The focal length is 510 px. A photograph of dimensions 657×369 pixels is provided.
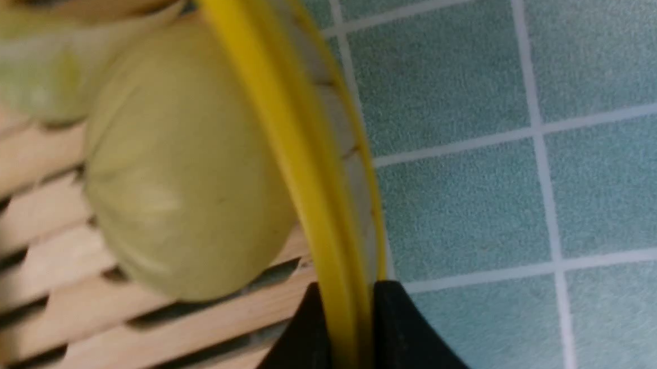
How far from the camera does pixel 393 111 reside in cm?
14.5

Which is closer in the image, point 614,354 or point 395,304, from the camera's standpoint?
point 395,304

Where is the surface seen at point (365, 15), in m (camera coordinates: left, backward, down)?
(-0.010, -0.141, -0.047)

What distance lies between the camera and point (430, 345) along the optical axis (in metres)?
0.087

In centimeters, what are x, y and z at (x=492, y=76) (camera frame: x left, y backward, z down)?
(-4.5, -13.8, -2.9)

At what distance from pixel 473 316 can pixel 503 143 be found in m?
0.053

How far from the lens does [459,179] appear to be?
0.145 m

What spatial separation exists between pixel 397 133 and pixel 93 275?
3.64 inches

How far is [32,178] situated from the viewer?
135 millimetres

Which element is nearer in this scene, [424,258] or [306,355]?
[306,355]

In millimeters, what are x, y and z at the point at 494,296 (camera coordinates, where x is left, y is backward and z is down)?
(-49, -150, 33)

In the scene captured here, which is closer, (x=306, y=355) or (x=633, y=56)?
(x=306, y=355)

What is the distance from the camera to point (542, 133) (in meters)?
0.139

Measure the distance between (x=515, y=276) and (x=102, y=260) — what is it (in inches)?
4.55

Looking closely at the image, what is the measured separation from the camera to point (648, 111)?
0.133m

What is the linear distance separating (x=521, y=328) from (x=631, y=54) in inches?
3.20

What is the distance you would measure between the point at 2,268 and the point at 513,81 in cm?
15.1

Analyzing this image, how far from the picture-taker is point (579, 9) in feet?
0.430

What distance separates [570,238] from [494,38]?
59 millimetres

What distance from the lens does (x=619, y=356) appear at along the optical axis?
0.483 ft

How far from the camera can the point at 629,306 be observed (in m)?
0.144
